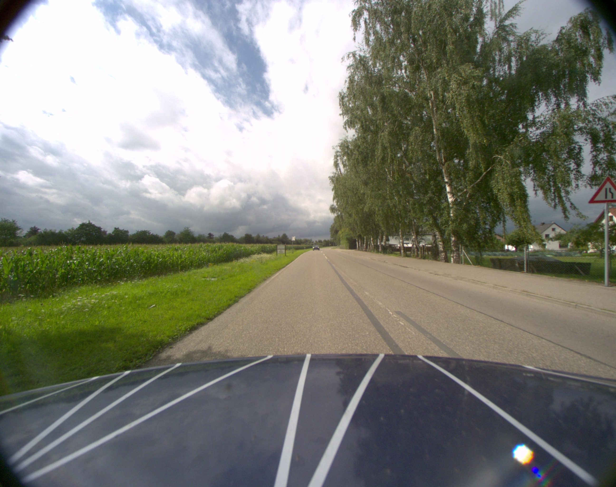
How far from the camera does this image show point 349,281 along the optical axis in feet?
30.8

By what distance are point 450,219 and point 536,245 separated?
4.04 m

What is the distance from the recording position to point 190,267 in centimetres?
1510

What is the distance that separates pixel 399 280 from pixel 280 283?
5140 mm

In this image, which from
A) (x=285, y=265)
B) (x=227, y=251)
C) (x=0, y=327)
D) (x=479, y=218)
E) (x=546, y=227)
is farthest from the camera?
(x=546, y=227)

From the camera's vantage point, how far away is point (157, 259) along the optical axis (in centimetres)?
1231

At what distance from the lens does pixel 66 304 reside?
20.0 ft

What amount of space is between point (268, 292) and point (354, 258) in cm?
1671

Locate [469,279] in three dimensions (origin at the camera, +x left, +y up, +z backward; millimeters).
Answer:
(-6285, -1295, -8468)

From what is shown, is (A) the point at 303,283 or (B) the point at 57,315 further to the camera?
(A) the point at 303,283

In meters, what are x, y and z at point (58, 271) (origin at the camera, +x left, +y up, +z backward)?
(9.23, -0.94, -7.97)

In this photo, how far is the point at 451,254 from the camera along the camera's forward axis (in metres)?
13.7

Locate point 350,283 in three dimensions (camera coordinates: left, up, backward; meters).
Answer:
(-1.74, -1.56, -9.04)

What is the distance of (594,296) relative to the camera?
5479mm

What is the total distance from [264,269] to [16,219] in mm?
116369

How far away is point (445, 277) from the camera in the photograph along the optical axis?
9.13m

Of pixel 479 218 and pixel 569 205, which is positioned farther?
pixel 479 218

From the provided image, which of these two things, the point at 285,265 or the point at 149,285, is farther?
the point at 285,265

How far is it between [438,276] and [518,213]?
12.2ft

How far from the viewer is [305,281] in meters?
9.49

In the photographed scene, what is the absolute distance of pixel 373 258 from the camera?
2188 centimetres

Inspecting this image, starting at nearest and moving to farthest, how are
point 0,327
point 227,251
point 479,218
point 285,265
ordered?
point 0,327, point 479,218, point 285,265, point 227,251

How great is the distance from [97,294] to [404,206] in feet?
54.8
